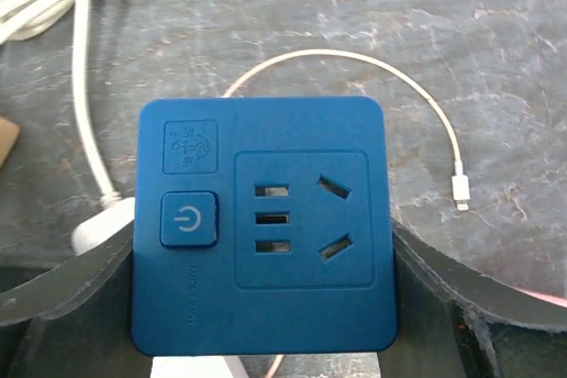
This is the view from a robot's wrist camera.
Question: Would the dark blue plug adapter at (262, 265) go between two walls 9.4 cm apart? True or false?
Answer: true

